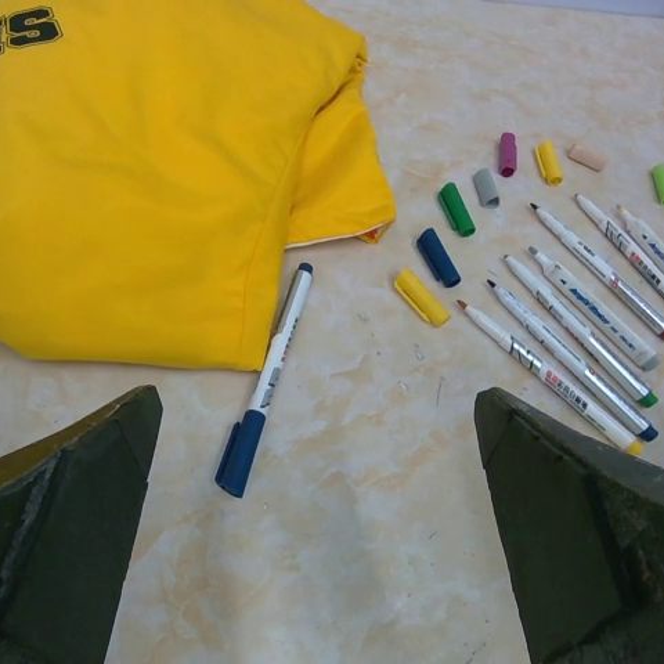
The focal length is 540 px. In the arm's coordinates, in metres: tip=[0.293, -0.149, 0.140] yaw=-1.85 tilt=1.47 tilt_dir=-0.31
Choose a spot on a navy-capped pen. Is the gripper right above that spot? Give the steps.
Navy-capped pen: pixel (233, 473)
Going straight down, the gripper lands at: (262, 522)
Offset right in the picture ≈ -0.017 m
Offset up in the picture ≈ 0.018 m
Picture right, in the arm's axes = (cos(yaw), sin(yaw)) = (cos(-1.85), sin(-1.85)) = (-0.276, -0.961)
Picture up, in the arm's axes = (-sin(yaw), cos(yaw)) = (0.961, -0.276)
Move = offset right · picture right + offset up · picture up = -0.017 · (-0.276, -0.961) + 0.018 · (0.961, -0.276) = (0.022, 0.011) m
New position = tip + move = (0.293, -0.149) + (0.022, 0.011) = (0.315, -0.138) m
Distance to move = √(0.022² + 0.011²) = 0.025 m
Lined up (within 0.02 m)? 0.025 ≥ 0.02, so no
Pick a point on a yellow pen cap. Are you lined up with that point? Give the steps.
Yellow pen cap: pixel (547, 158)
Going straight down, the gripper lands at: (262, 522)
Offset right in the picture ≈ 0.209 m
Offset up in the picture ≈ 0.292 m
Picture right, in the arm's axes = (cos(yaw), sin(yaw)) = (cos(-1.85), sin(-1.85)) = (-0.276, -0.961)
Picture up, in the arm's axes = (-sin(yaw), cos(yaw)) = (0.961, -0.276)
Move = offset right · picture right + offset up · picture up = 0.209 · (-0.276, -0.961) + 0.292 · (0.961, -0.276) = (0.223, -0.281) m
New position = tip + move = (0.293, -0.149) + (0.223, -0.281) = (0.516, -0.430) m
Distance to move = √(0.223² + (-0.281)²) = 0.359 m
Lined up (within 0.02 m)? 0.359 ≥ 0.02, so no
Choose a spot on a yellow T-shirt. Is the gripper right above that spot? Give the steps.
Yellow T-shirt: pixel (97, 172)
Going straight down, the gripper lands at: (262, 522)
Offset right in the picture ≈ -0.099 m
Offset up in the picture ≈ 0.145 m
Picture right, in the arm's axes = (cos(yaw), sin(yaw)) = (cos(-1.85), sin(-1.85)) = (-0.276, -0.961)
Picture up, in the arm's axes = (-sin(yaw), cos(yaw)) = (0.961, -0.276)
Move = offset right · picture right + offset up · picture up = -0.099 · (-0.276, -0.961) + 0.145 · (0.961, -0.276) = (0.167, 0.055) m
New position = tip + move = (0.293, -0.149) + (0.167, 0.055) = (0.460, -0.094) m
Distance to move = √(0.167² + 0.055²) = 0.176 m
Lined up (within 0.02 m)? 0.176 ≥ 0.02, so no
